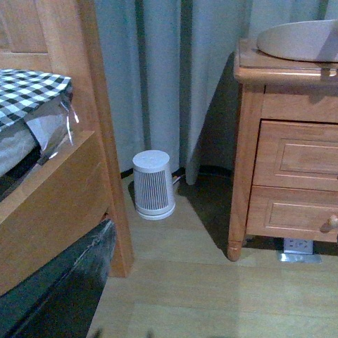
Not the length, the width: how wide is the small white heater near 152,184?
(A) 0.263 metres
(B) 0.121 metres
(B) 0.121 metres
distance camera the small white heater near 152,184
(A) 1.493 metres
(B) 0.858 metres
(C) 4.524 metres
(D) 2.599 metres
(B) 0.858 metres
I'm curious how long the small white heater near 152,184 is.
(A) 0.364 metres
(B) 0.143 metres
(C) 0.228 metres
(C) 0.228 metres
